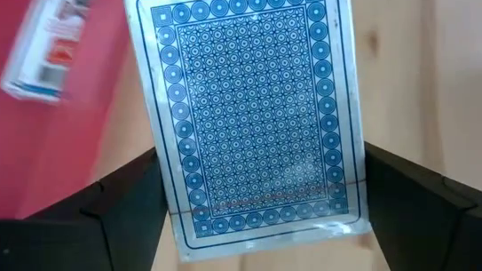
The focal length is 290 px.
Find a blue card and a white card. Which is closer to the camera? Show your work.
Blue card: pixel (251, 98), depth ≈ 8.6 cm
White card: pixel (48, 40), depth ≈ 21.9 cm
Compare the depths: 8.6 < 21.9
Answer: blue card
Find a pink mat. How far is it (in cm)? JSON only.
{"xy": [11, 130], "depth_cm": 22.8}
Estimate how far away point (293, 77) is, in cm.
8.6
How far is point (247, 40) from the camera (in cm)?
8.3
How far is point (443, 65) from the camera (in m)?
0.217
